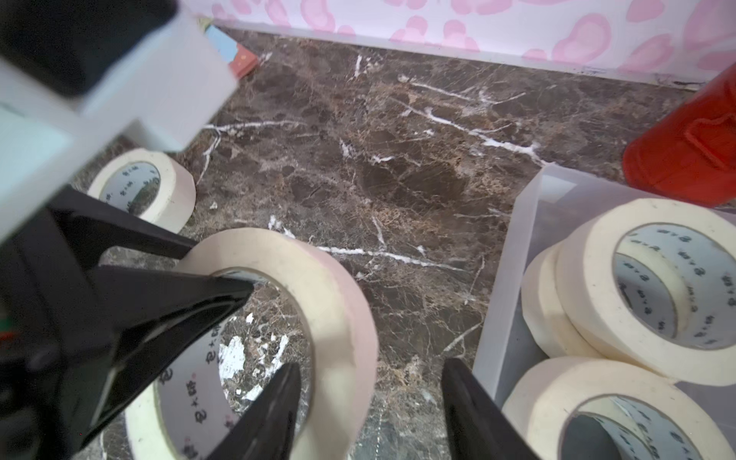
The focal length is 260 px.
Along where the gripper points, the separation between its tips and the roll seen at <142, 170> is 26.8 centimeters.
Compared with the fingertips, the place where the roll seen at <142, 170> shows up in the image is higher.
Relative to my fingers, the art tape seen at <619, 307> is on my right.
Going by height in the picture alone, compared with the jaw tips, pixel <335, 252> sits higher.
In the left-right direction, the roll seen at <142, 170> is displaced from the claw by 29.4 centimeters left.
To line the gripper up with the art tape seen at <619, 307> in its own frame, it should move 17.0 centimeters right and 3.2 centimeters down.
